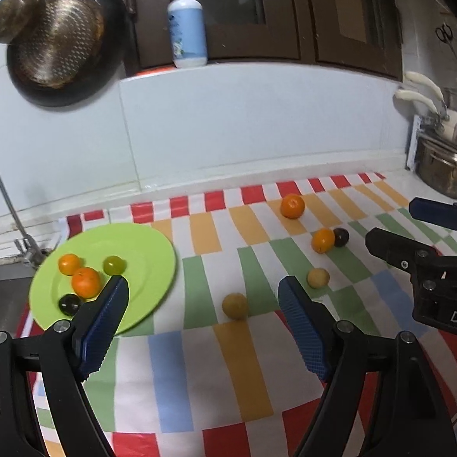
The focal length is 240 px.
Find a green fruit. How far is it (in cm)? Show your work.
Position in the image: (114, 264)
Edges: (102, 265), (127, 265)
Size in pixels = 127 − 102 = 25 px
Physical size ≈ 3.3 cm
Distance from the camera = focal length × physical size / size in pixels = 240 × 3.3 / 25 = 31.7 cm
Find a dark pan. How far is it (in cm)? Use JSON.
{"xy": [63, 46], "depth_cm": 23.8}
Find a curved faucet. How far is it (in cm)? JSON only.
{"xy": [4, 192], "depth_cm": 28.6}
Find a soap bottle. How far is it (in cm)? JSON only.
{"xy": [187, 26], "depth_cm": 30.0}
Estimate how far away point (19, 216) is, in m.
0.40
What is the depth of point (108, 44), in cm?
26.2
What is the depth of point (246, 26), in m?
0.36
